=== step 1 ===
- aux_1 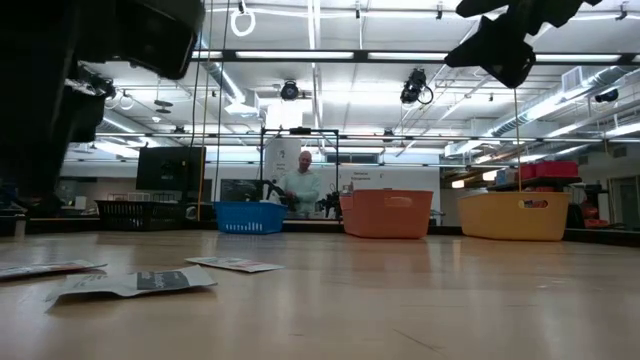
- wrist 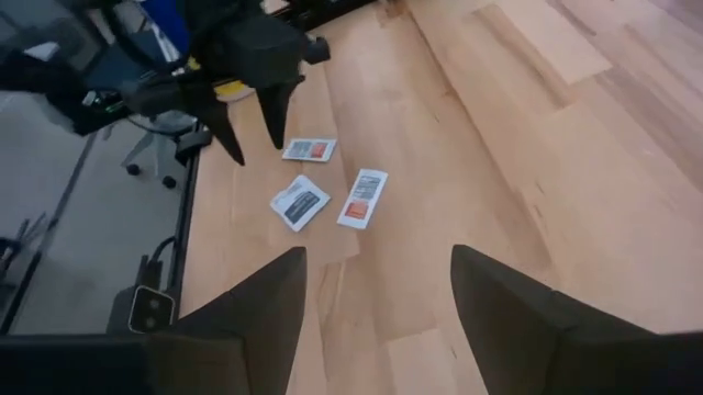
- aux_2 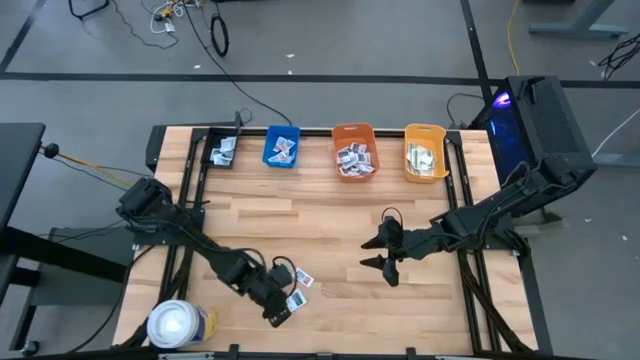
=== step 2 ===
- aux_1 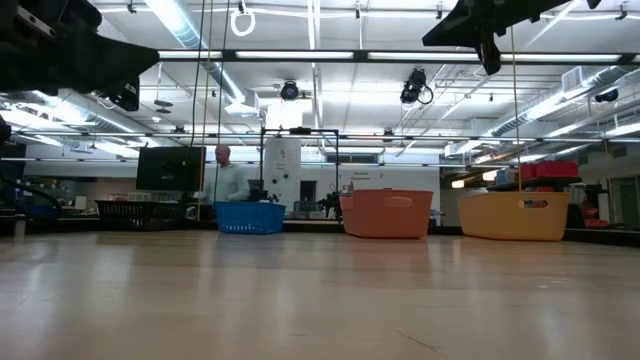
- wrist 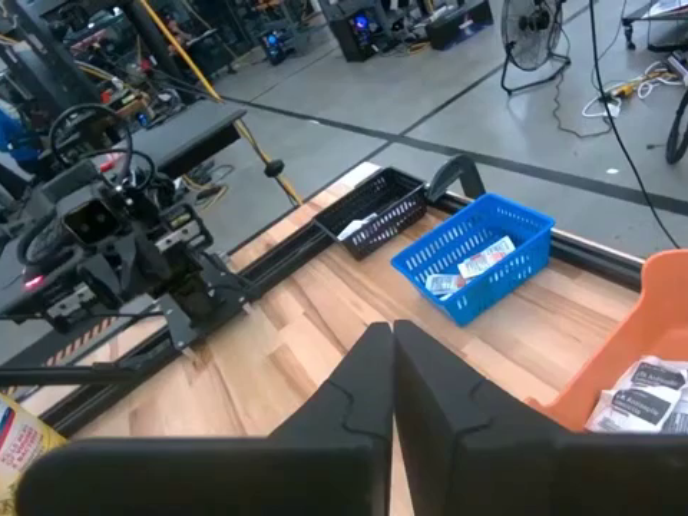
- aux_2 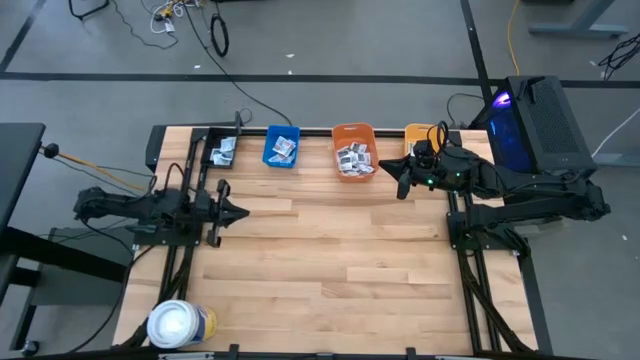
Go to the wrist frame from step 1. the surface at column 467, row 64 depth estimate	398 millimeters
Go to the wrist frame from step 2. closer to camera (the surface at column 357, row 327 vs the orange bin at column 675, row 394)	The orange bin at column 675, row 394
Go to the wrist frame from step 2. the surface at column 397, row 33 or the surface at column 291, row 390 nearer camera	The surface at column 291, row 390
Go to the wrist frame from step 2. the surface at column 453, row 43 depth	4169 millimeters
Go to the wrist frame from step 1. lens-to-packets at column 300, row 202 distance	372 millimeters
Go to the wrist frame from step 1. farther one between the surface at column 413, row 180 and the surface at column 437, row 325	The surface at column 413, row 180
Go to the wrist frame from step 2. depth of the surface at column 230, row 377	605 millimeters
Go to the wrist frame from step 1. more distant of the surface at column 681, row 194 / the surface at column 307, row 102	The surface at column 307, row 102
